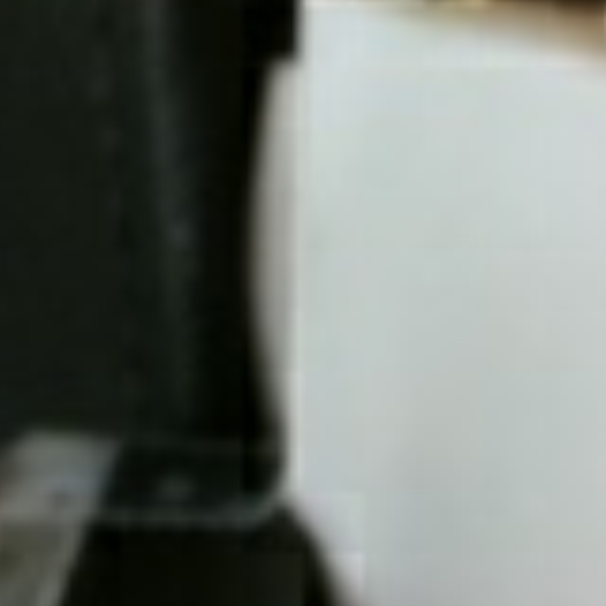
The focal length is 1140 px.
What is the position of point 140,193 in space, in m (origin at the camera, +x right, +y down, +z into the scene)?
(-0.008, -0.005, 0.059)

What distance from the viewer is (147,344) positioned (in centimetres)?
6.2

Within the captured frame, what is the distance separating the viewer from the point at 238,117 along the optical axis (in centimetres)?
5.6

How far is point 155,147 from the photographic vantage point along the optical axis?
0.186ft

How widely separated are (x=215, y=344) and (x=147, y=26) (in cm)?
1.6

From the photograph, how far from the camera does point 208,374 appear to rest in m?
0.06

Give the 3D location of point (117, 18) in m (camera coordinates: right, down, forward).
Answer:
(-0.009, -0.014, 0.057)

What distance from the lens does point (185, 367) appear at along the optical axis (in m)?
0.06

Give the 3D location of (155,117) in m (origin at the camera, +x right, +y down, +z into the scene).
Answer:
(-0.007, -0.009, 0.056)

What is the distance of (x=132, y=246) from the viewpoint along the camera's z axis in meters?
0.06

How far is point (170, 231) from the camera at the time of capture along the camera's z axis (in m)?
0.06

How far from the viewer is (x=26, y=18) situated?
67 mm

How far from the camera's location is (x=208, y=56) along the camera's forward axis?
0.179 ft
